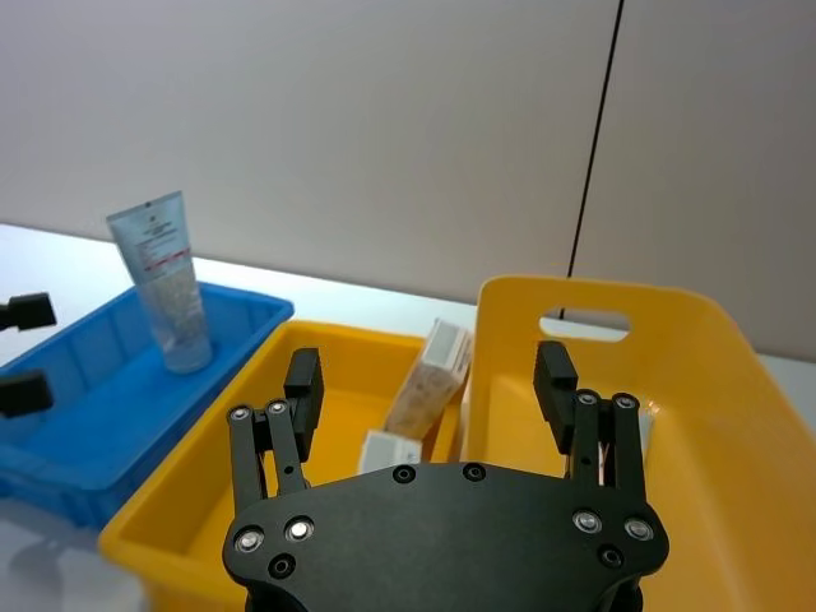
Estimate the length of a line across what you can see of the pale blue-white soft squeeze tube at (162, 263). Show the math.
Real size ≈ 15.6 cm
Edges: (143, 204), (198, 369)
Size in the image = √((198 - 143)² + (369 - 204)²) = 174 px
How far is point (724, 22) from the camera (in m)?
0.38
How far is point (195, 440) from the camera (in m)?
0.33
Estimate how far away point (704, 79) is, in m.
0.41
